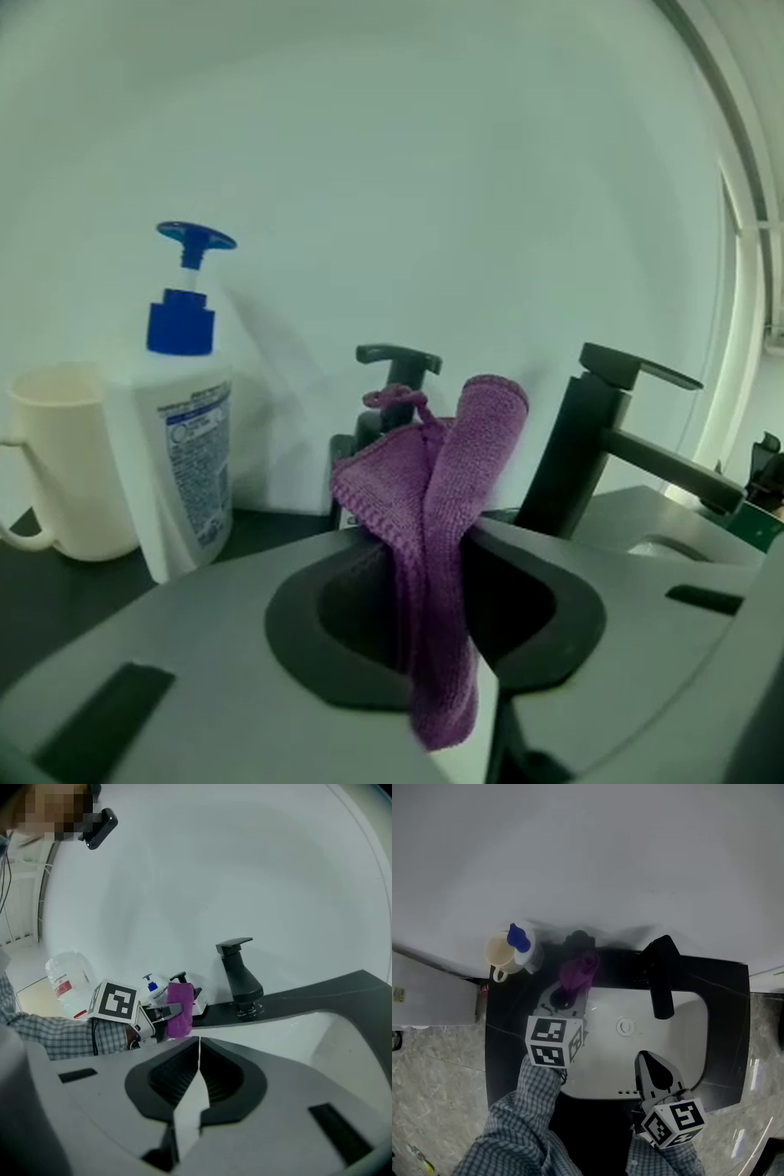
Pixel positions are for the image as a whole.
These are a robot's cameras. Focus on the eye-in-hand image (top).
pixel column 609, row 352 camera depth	15.4 cm
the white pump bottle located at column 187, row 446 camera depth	10.1 cm
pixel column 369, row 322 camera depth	17.2 cm
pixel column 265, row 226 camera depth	13.7 cm
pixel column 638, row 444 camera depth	12.8 cm
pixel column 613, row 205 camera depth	19.6 cm
